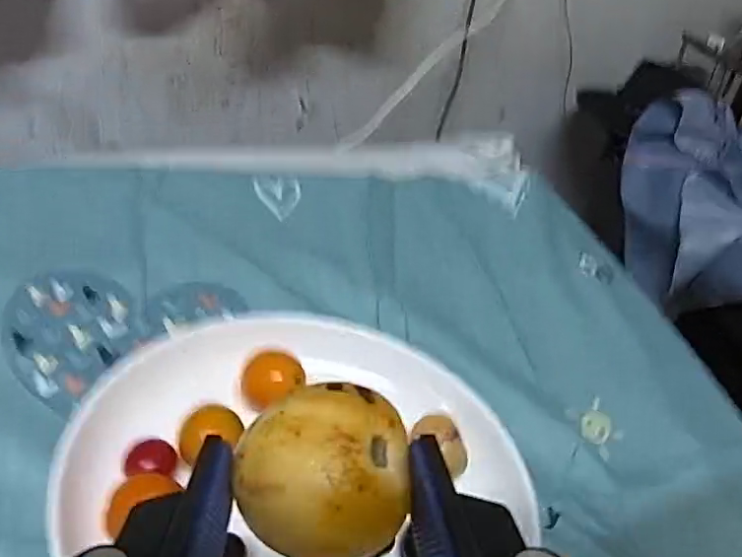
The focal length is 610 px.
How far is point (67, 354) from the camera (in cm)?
36.6
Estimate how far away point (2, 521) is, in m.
0.277
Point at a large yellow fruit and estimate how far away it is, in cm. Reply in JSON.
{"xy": [319, 468], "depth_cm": 10.7}
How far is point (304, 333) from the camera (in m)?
0.384
